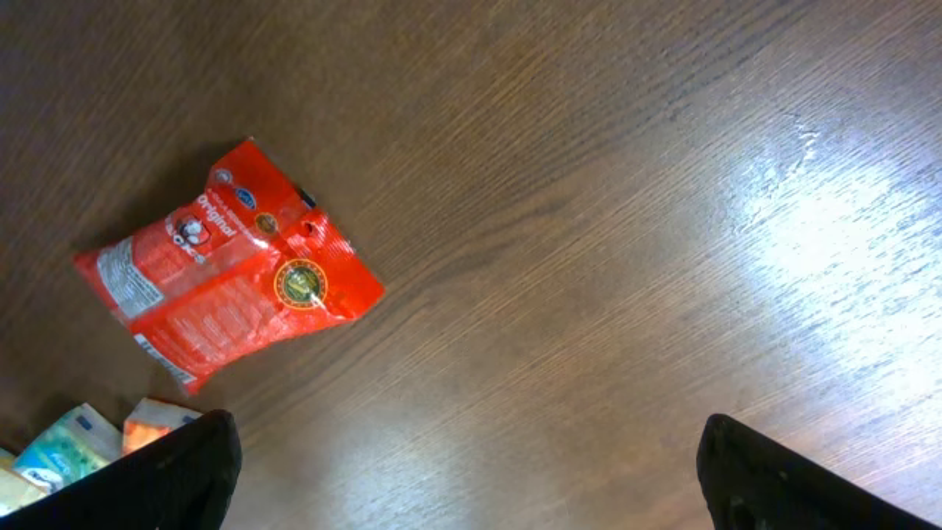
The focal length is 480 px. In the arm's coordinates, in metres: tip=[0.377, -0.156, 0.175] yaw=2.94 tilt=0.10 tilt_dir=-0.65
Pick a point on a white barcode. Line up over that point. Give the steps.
White barcode: at (181, 374)
Spot straight below the gripper: (497, 202)
Gap right in the image ≈ -0.190 m
Gap up in the image ≈ -0.105 m
Image right, in the arm's axes = (cos(yaw), sin(yaw)) = (cos(2.94), sin(2.94)) = (-0.980, 0.200)
Image up, in the arm's axes = (-sin(yaw), cos(yaw)) = (-0.200, -0.980)
Move = gap right × image right + gap up × image up = -0.190 × (-0.980, 0.200) + (-0.105) × (-0.200, -0.980) = (0.207, 0.065) m
New position = tip + move = (0.377, -0.156) + (0.207, 0.065) = (0.584, -0.091) m
Distance to move = √(0.207² + 0.065²) = 0.217 m
Lined up to begin with (within 0.02 m)? 0.217 ≥ 0.02, so no
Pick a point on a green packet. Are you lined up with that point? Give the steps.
Green packet: at (77, 446)
Spot straight below the gripper: (497, 202)
Gap right in the image ≈ -0.292 m
Gap up in the image ≈ -0.179 m
Image right, in the arm's axes = (cos(yaw), sin(yaw)) = (cos(2.94), sin(2.94)) = (-0.980, 0.200)
Image up, in the arm's axes = (-sin(yaw), cos(yaw)) = (-0.200, -0.980)
Move = gap right × image right + gap up × image up = -0.292 × (-0.980, 0.200) + (-0.179) × (-0.200, -0.980) = (0.322, 0.117) m
New position = tip + move = (0.377, -0.156) + (0.322, 0.117) = (0.699, -0.039) m
Distance to move = √(0.322² + 0.117²) = 0.343 m
Lined up (within 0.02 m)? 0.343 ≥ 0.02, so no
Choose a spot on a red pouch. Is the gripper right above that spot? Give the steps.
Red pouch: at (240, 274)
Spot straight below the gripper: (497, 202)
Gap right in the image ≈ -0.134 m
Gap up in the image ≈ -0.033 m
Image right, in the arm's axes = (cos(yaw), sin(yaw)) = (cos(2.94), sin(2.94)) = (-0.980, 0.200)
Image up, in the arm's axes = (-sin(yaw), cos(yaw)) = (-0.200, -0.980)
Move = gap right × image right + gap up × image up = -0.134 × (-0.980, 0.200) + (-0.033) × (-0.200, -0.980) = (0.138, 0.006) m
New position = tip + move = (0.377, -0.156) + (0.138, 0.006) = (0.515, -0.150) m
Distance to move = √(0.138² + 0.006²) = 0.138 m
Lined up (within 0.02 m)? 0.138 ≥ 0.02, so no
